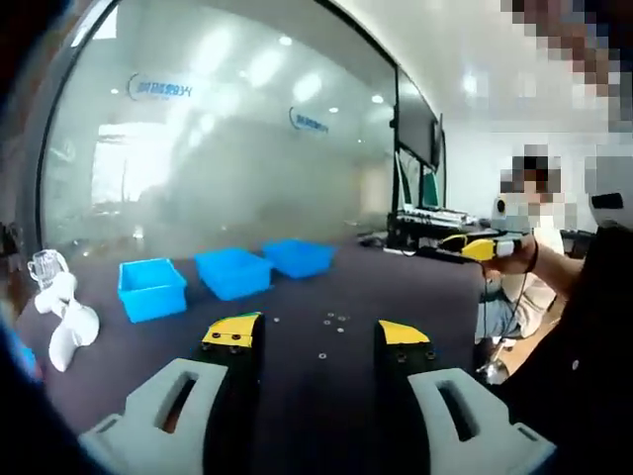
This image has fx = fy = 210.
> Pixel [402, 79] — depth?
67.5cm
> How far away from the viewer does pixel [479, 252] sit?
22.8cm
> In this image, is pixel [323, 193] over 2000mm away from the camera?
no
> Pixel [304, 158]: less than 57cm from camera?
no
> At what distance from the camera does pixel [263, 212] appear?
74.8cm
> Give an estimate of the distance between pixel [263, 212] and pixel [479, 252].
68.1cm
